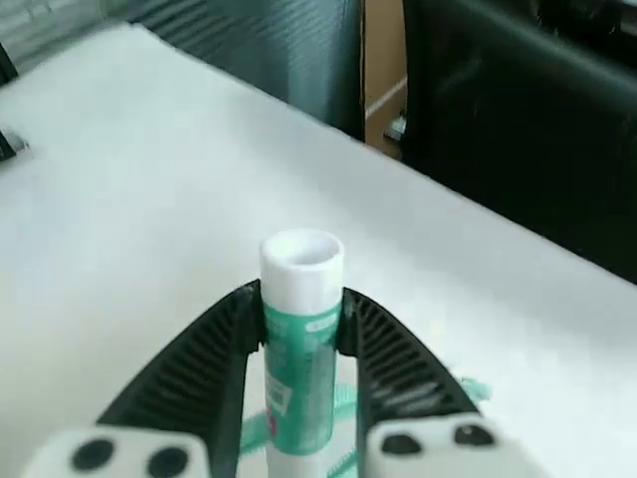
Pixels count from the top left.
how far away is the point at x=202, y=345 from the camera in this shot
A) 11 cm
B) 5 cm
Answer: A
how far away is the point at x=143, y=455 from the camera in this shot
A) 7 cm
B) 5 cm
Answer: A
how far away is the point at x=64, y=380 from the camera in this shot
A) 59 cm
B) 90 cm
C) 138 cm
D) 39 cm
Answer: D
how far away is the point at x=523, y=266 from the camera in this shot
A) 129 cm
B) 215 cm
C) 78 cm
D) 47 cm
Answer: D
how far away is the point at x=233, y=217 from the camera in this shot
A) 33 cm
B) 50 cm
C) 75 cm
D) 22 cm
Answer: B
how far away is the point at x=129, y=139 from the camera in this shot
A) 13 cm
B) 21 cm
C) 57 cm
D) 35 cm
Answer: C
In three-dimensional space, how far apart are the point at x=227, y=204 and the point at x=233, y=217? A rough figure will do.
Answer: 2 cm
